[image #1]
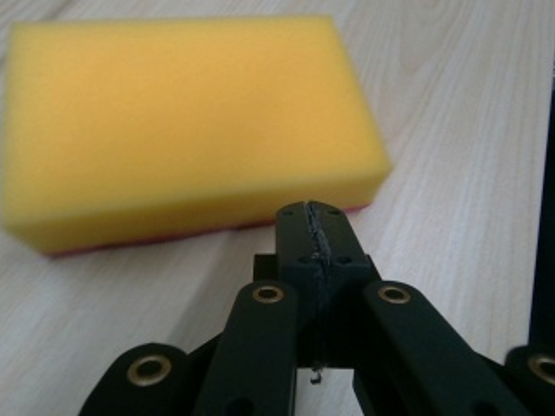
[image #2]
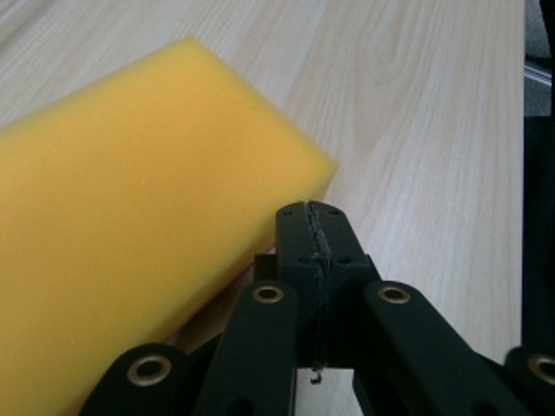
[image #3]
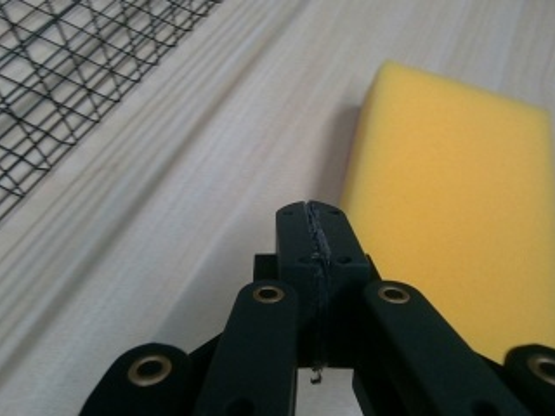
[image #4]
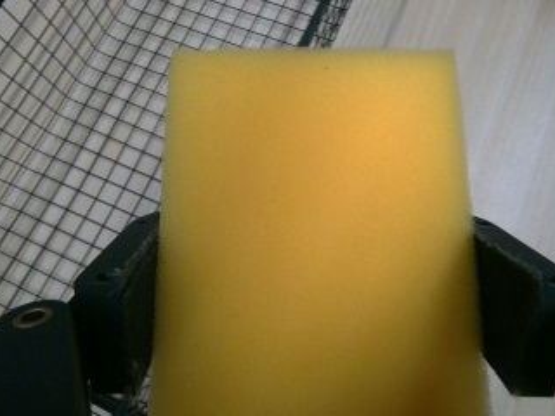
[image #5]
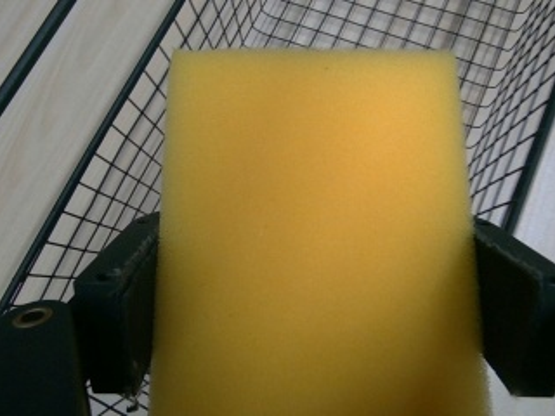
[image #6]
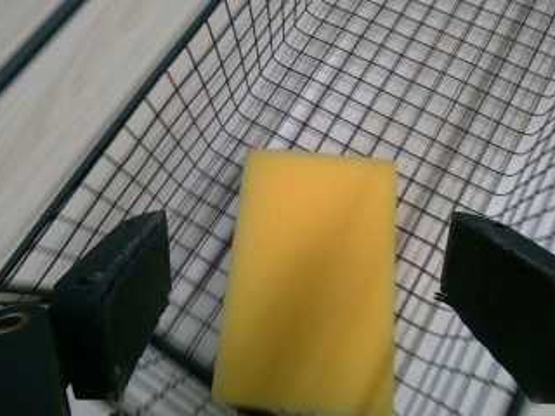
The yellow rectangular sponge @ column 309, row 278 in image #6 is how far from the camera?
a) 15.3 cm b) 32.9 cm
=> a) 15.3 cm
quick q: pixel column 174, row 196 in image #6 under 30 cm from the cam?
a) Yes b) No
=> a) Yes
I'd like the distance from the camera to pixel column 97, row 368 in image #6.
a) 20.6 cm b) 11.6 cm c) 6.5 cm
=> c) 6.5 cm
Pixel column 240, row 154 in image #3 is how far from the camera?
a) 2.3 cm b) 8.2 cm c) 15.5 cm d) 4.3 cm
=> c) 15.5 cm
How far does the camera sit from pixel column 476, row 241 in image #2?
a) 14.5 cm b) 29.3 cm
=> a) 14.5 cm
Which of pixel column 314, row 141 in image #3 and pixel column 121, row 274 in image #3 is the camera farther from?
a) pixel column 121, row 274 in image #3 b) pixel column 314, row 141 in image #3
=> b) pixel column 314, row 141 in image #3
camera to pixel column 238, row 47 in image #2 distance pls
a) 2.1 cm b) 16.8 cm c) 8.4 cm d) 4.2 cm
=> b) 16.8 cm
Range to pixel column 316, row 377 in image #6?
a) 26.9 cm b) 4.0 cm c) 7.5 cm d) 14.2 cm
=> d) 14.2 cm
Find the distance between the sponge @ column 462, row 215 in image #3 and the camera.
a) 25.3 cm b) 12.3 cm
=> b) 12.3 cm
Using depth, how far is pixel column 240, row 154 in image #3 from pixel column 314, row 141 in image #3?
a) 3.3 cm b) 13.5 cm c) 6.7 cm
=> a) 3.3 cm
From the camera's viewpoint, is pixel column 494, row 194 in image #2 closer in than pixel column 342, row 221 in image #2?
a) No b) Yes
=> a) No
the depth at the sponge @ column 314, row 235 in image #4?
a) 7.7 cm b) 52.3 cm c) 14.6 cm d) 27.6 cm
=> a) 7.7 cm
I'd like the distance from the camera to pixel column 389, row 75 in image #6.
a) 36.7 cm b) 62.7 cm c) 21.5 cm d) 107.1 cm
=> c) 21.5 cm
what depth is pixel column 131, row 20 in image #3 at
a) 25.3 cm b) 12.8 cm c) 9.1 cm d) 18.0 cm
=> d) 18.0 cm
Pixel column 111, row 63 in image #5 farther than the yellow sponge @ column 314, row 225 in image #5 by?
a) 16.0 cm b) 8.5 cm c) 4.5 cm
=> a) 16.0 cm
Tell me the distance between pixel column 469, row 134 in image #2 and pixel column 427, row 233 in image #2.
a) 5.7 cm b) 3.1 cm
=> a) 5.7 cm
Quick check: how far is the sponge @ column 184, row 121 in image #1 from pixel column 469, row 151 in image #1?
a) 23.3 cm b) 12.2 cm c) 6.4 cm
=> b) 12.2 cm
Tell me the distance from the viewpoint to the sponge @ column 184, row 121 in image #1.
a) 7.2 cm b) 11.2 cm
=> b) 11.2 cm
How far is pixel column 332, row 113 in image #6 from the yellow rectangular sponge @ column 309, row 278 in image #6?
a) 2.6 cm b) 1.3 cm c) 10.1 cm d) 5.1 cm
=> c) 10.1 cm
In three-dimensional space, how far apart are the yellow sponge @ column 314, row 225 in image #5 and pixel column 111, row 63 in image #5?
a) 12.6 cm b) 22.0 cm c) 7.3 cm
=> b) 22.0 cm
